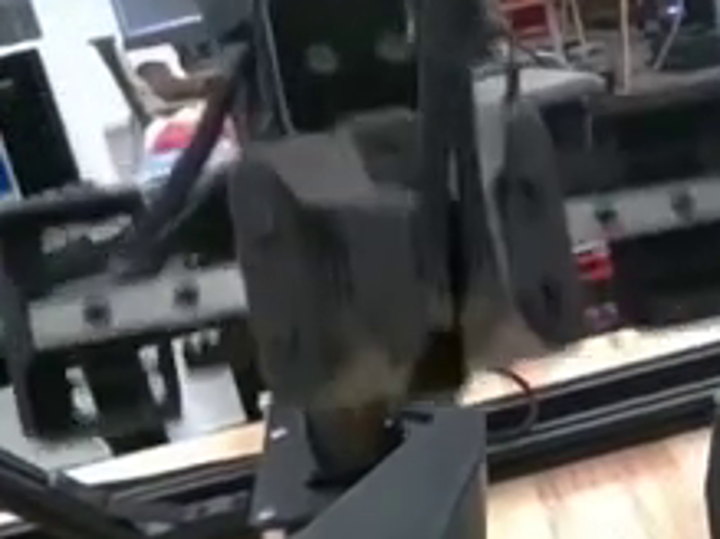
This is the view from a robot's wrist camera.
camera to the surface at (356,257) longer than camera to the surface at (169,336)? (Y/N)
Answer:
N
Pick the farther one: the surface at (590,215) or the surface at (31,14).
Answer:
surface at (31,14)
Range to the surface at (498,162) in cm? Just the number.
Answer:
23.5
